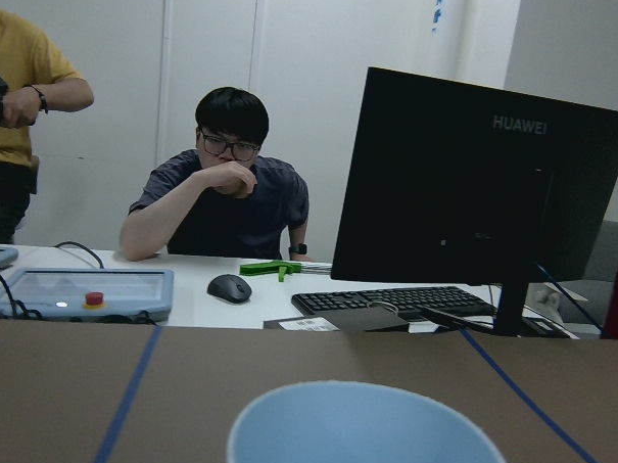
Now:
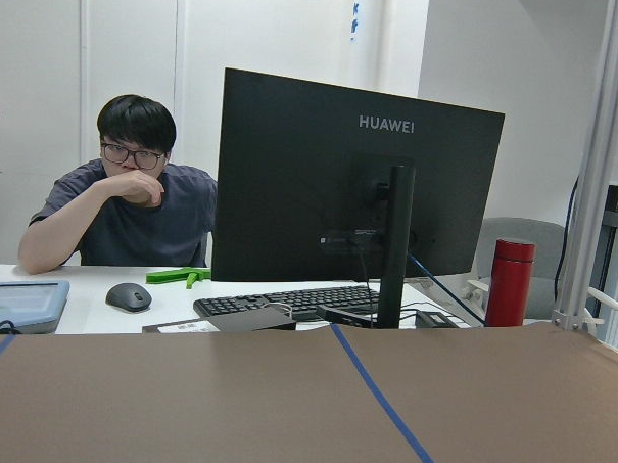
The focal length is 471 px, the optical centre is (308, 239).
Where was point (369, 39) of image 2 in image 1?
[452, 30]
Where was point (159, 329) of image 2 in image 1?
[281, 325]
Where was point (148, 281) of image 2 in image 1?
[242, 273]
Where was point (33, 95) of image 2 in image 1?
[115, 83]
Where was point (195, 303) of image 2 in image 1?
[294, 297]
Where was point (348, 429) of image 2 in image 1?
[524, 449]
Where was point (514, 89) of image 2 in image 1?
[606, 85]
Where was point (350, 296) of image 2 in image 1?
[445, 298]
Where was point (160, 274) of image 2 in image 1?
[253, 266]
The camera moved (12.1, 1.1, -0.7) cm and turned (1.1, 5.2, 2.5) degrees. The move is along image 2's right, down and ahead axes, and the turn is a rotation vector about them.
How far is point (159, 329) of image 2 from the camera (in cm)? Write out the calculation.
Same point in image 1: (281, 325)
Lens distortion: small
Corrected for the turn = (281, 325) rotated by (-1.1, -5.2, -2.5) degrees = (242, 337)
Shift in x = 242 - 159 = 83 px
Pixels from centre = 242 - 308 = -66 px
Depth = (focal length * move right - pixels from centre * move ahead) / shift = (471 * 12.1 - (-66) * (-0.7)) / 83 = (5699.1 - 46.2) / 83 = 5652.9 / 83 = 68.1 cm
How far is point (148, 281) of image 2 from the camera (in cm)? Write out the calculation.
Same point in image 1: (242, 273)
Lens distortion: small
Corrected for the turn = (242, 273) rotated by (-1.1, -5.2, -2.5) degrees = (199, 287)
Shift in x = 199 - 148 = 51 px
Pixels from centre = 199 - 308 = -109 px
Depth = (focal length * move right - pixels from centre * move ahead) / shift = (471 * 12.1 - (-109) * (-0.7)) / 51 = (5699.1 - 76.3) / 51 = 5622.8 / 51 = 110.3 cm
